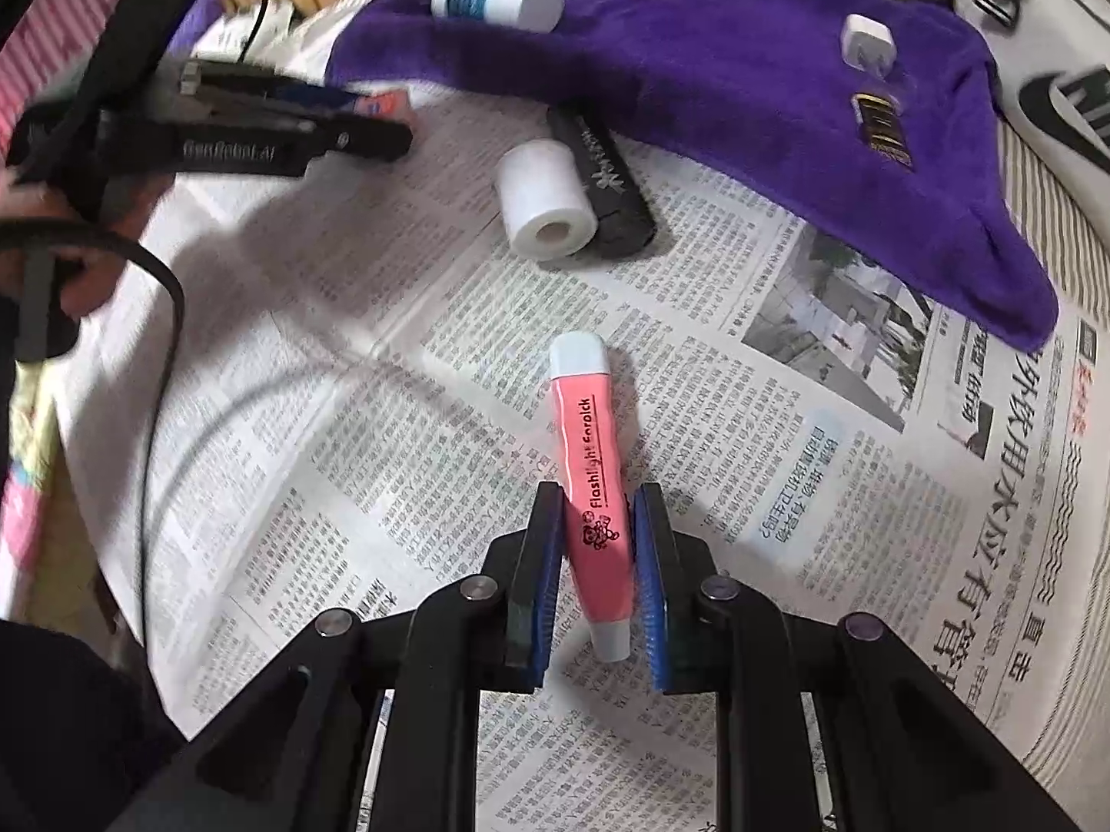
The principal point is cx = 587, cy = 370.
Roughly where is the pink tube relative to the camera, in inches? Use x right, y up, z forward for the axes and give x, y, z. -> (-0.1, -0.9, 4.6)
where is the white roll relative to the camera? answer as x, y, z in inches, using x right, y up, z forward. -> (-0.6, 2.1, 5.3)
